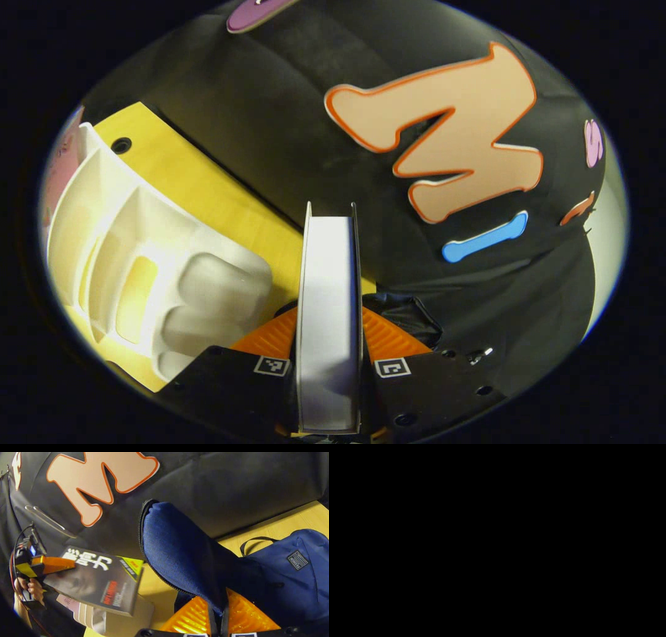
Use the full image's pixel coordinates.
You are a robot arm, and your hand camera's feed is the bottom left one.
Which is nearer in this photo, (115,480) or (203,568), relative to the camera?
(203,568)

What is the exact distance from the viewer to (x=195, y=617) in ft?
0.315

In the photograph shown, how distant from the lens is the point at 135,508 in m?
0.456

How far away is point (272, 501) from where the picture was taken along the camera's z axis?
1.140 feet

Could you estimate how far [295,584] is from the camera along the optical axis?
200mm

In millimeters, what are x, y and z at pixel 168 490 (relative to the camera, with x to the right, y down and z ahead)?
(6, -159, 390)

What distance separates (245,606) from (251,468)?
0.357m

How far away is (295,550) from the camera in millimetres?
231

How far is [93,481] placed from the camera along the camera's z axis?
0.405m

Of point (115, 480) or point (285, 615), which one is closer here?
point (285, 615)

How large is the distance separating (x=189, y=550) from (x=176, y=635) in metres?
0.079

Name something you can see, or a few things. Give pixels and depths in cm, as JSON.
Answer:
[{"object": "blue schoolbag", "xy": [320, 583], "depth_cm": 16.4}]

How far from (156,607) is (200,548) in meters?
0.434

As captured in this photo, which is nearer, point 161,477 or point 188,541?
point 188,541

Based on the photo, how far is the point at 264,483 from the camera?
0.309 m

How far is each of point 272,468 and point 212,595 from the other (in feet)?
1.236

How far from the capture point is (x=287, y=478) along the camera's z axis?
0.912ft

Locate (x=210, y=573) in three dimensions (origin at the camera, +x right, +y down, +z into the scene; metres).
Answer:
(0.039, 0.030, 0.131)
